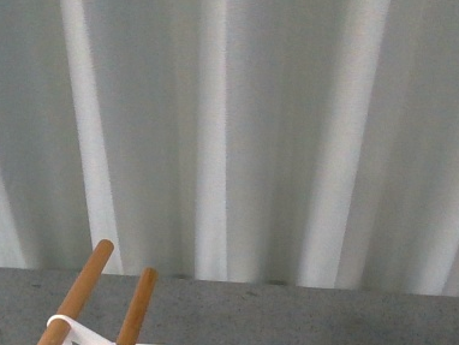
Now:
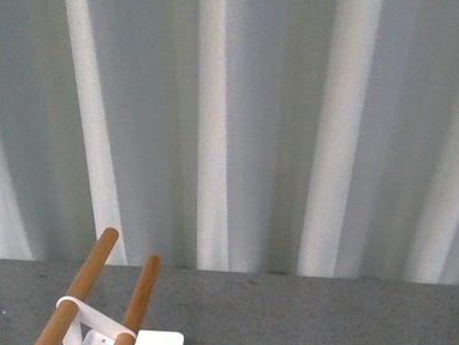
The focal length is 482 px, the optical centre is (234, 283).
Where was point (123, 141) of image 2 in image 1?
[119, 148]
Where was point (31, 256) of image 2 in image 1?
[25, 264]
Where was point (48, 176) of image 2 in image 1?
[43, 182]
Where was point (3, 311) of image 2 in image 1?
out of view
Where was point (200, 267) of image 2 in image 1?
[198, 277]
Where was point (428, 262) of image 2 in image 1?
[431, 274]
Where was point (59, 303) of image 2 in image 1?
[50, 322]
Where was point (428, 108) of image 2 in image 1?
[433, 117]
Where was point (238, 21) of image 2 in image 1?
[239, 26]
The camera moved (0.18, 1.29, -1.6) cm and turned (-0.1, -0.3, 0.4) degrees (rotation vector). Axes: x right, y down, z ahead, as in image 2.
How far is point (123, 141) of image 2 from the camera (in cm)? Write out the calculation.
Same point in image 1: (119, 148)
Lens distortion: small
Without the rotation = (119, 148) rotated by (0.1, 0.3, -0.4) degrees = (121, 148)
Shift in y = 148 - 141 = 7 px, too small to triangulate
Estimated depth ≈ 58.3 cm
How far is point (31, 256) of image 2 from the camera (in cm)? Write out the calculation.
Same point in image 1: (25, 264)
Lens distortion: small
Without the rotation = (25, 264) rotated by (0.1, 0.3, -0.4) degrees = (28, 265)
Shift in y = 265 - 256 = 9 px, too small to triangulate
Estimated depth ≈ 68.6 cm
